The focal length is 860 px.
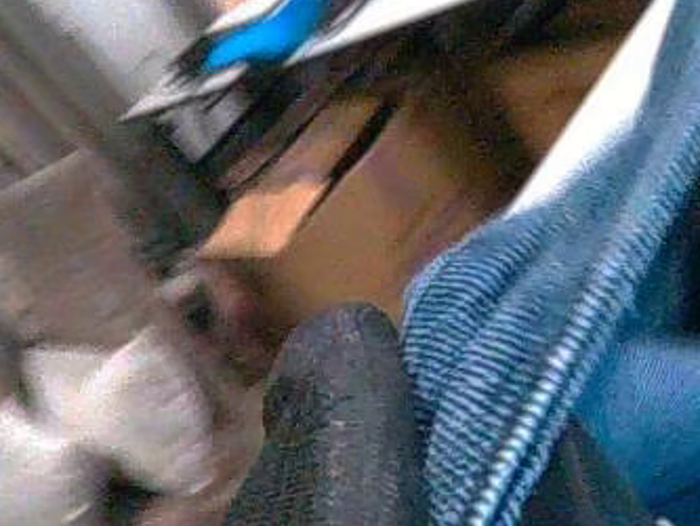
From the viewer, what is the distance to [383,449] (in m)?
0.065

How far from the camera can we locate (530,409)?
0.067 meters

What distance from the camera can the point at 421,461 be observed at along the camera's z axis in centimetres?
6.5

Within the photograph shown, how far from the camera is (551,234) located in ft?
0.293

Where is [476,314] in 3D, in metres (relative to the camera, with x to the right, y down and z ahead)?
(0.012, 0.005, 0.081)

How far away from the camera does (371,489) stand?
0.201 ft

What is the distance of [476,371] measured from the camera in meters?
0.072

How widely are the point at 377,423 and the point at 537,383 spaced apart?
0.013 metres

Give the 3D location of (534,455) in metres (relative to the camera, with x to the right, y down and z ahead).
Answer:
(0.014, 0.015, 0.065)

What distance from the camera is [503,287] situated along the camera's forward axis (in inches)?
3.30

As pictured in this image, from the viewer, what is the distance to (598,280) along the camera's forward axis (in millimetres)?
75

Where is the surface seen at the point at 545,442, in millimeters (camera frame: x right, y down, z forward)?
(15, 14, 65)

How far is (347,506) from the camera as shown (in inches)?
2.36
